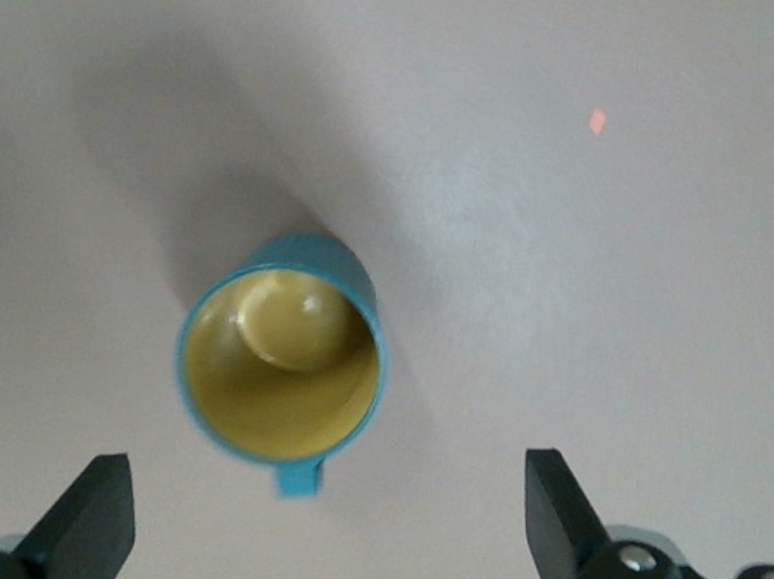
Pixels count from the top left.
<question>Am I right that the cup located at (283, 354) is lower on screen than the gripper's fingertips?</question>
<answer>No.</answer>
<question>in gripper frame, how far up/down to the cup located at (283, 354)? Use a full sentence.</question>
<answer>The gripper's vertical error to the cup located at (283, 354), expressed in its own frame, is 0.030 metres down.</answer>
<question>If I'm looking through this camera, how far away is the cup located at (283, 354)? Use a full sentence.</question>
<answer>The distance between the lens and the cup located at (283, 354) is 0.343 metres.</answer>
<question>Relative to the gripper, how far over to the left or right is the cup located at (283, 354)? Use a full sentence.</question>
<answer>Compared with the fingertips, the cup located at (283, 354) sits off to the side by 0.034 metres to the left.</answer>
